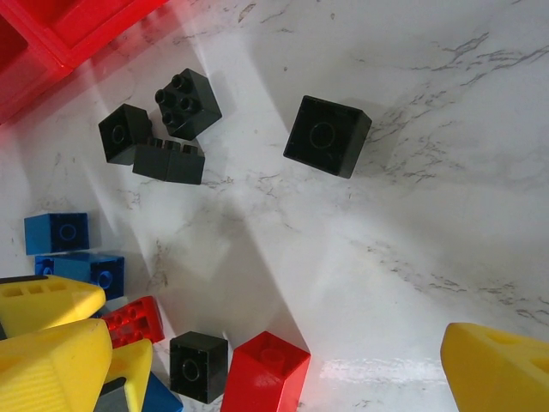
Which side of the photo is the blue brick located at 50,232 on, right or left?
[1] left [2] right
1
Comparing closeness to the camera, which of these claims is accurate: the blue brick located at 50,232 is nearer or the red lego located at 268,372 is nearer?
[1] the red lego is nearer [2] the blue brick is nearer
1
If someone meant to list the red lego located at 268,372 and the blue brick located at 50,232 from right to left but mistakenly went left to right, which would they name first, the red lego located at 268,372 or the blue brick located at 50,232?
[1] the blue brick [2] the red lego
1
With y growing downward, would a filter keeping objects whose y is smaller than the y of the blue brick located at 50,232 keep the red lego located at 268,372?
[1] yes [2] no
2
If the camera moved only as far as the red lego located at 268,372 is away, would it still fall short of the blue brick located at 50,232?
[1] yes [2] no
1
